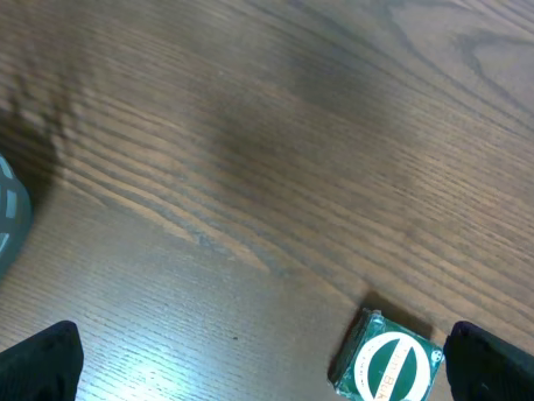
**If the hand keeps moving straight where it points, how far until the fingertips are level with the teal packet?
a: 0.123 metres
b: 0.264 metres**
a: 0.123 metres

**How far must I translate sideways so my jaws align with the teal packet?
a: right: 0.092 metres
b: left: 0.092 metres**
a: right: 0.092 metres

